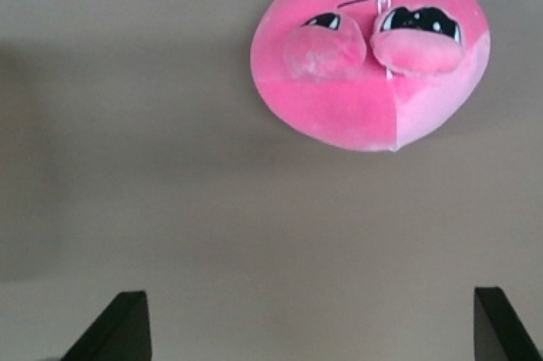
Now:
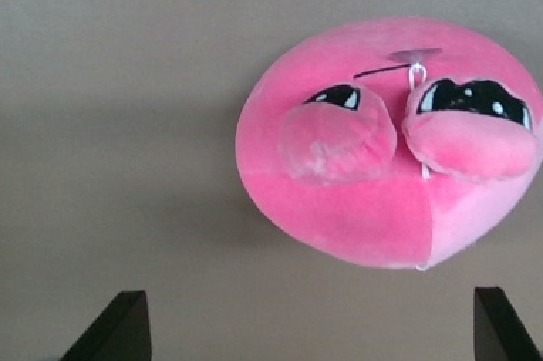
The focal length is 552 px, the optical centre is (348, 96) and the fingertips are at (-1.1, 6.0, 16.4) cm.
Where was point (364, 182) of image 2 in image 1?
[346, 82]
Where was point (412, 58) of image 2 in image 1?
out of view
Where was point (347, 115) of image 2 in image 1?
[330, 33]
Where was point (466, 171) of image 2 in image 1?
[412, 69]
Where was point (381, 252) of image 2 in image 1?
[361, 135]
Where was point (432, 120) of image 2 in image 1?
[390, 35]
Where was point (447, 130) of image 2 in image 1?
[399, 42]
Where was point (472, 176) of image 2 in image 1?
[416, 73]
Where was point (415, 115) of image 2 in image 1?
[379, 33]
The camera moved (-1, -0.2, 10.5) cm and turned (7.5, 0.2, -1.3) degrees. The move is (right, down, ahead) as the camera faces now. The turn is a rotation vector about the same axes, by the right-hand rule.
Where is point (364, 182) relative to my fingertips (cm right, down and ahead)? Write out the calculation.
Match in image 1: (346, 82)
Lens distortion: small
Corrected for the turn = (346, 82) rotated by (-7.5, -0.2, 1.3) degrees = (344, 154)
Shift in y = 154 - 182 = -28 px
Pixels from centre = 154 - 96 = 58 px
Depth = (focal length * move down - pixels from centre * move ahead) / shift = (552 * (-0.2) - 58 * 10.5) / (-28) = (-110.4 - 609) / (-28) = -719.4 / (-28) = 25.7 cm
Right of the camera = (x - centre x) * depth / focal length = (364 - 348) * 25.7 / 552 = 0.7 cm
Down from the camera = (y - centre y) * depth / focal length = (182 - 96) * 25.7 / 552 = 4.0 cm
Offset = (right, down, depth) - fingertips = (0.7, 4.0, 25.7) - (-1.1, 6.0, 16.4) = (1.8, -2.0, 9.3) cm
Between the fingers? no
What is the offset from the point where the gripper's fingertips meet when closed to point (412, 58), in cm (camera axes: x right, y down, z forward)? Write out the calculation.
Match in image 1: out of view, so can't triangulate
Depth by eye ~ 26.0 cm
Right of the camera = (x - centre x) * depth / focal length = (412 - 348) * 26.0 / 552 = 3.0 cm
Down from the camera = (y - centre y) * depth / focal length = (58 - 96) * 26.0 / 552 = -1.8 cm
Offset = (right, down, depth) - fingertips = (3.0, -1.8, 26.0) - (-1.1, 6.0, 16.4) = (4.1, -7.8, 9.6) cm
Between the fingers? no
